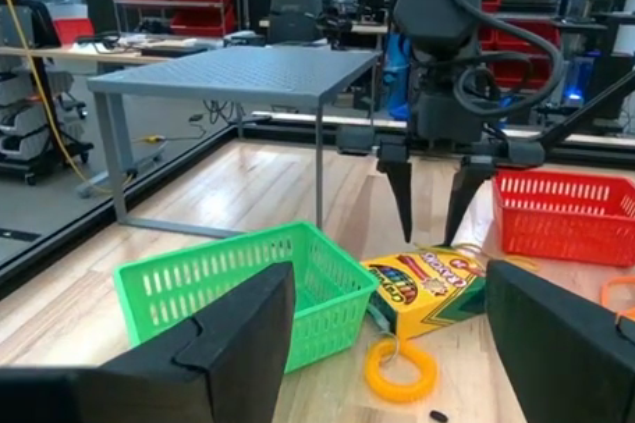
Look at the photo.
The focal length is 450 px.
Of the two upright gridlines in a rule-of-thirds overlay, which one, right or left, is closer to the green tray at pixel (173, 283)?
left
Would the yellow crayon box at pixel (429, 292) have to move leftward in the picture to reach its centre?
yes
